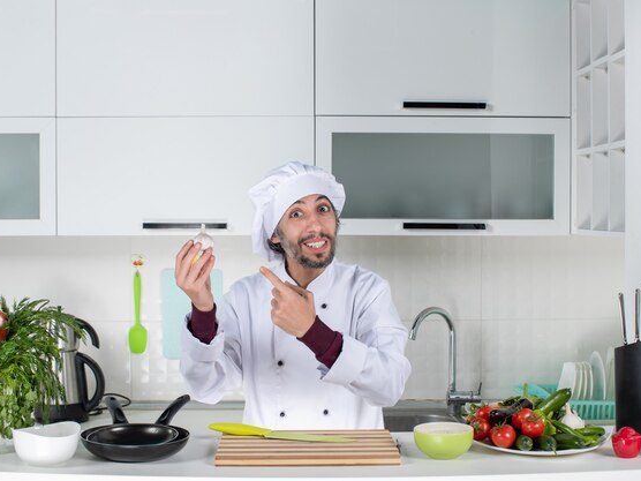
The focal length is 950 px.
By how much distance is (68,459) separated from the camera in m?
1.93

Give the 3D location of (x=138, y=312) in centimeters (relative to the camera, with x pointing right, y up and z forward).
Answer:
(-64, -25, 334)

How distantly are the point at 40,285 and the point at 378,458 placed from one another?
1.86 m

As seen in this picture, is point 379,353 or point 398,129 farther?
point 398,129

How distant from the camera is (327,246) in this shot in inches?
91.3

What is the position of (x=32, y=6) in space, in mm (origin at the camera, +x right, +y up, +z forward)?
(-895, 729, 2963)

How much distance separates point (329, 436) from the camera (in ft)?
6.70

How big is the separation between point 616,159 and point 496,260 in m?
0.74

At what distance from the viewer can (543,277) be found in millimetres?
3442

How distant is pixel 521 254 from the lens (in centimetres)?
344

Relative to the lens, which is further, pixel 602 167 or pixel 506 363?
pixel 506 363

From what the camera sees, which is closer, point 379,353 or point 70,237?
point 379,353

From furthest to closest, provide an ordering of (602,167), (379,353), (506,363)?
(506,363), (602,167), (379,353)

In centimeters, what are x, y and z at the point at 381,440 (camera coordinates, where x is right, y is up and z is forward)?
(13, -42, 202)

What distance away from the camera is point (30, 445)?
1883 millimetres

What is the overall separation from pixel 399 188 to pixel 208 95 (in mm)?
678

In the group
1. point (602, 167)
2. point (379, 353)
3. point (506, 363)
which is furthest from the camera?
point (506, 363)

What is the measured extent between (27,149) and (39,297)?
2.04 feet

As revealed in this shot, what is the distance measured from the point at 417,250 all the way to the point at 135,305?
3.35ft

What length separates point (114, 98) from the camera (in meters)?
2.97

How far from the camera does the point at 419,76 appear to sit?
3004mm

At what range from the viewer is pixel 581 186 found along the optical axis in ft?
9.97

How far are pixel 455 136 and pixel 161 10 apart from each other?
1.01 m
